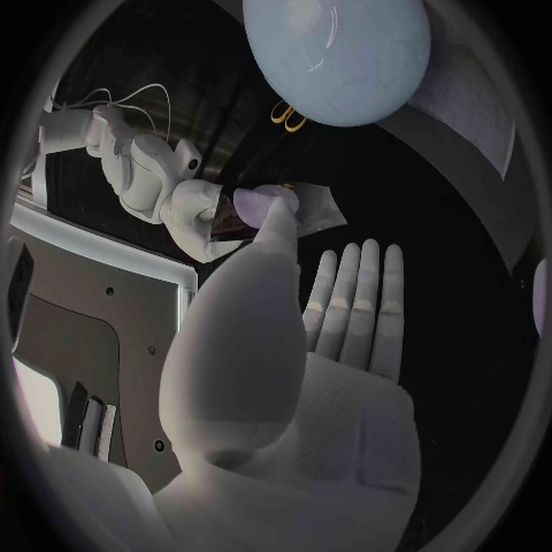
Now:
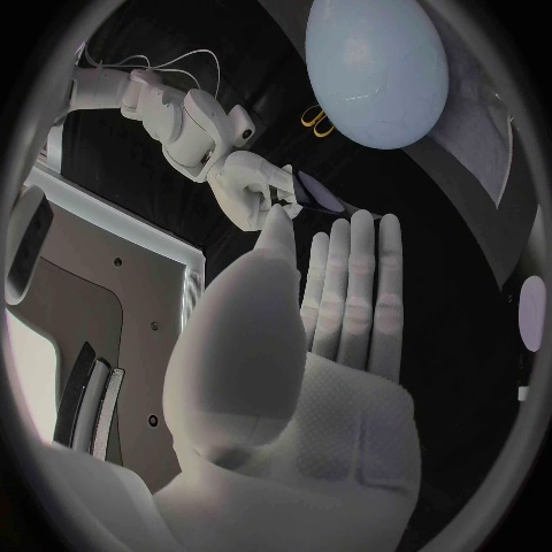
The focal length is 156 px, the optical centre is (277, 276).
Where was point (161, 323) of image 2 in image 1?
[158, 347]
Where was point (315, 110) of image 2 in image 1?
[284, 105]
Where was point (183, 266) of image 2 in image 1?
[175, 285]
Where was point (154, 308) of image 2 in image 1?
[150, 333]
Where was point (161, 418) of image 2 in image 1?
[167, 442]
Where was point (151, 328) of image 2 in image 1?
[148, 353]
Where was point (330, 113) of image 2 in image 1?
[284, 92]
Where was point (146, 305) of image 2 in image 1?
[142, 330]
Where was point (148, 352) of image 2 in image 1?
[148, 378]
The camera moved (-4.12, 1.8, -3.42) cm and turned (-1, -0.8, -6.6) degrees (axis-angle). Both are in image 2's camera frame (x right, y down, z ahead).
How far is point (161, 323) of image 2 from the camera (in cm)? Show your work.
In image 1: (158, 347)
Lens distortion: too large to triangulate
Estimated depth ≈ 109.4 cm
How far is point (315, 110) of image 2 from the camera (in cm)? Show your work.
In image 1: (284, 105)
Lens distortion: too large to triangulate
Estimated depth ≈ 34.8 cm
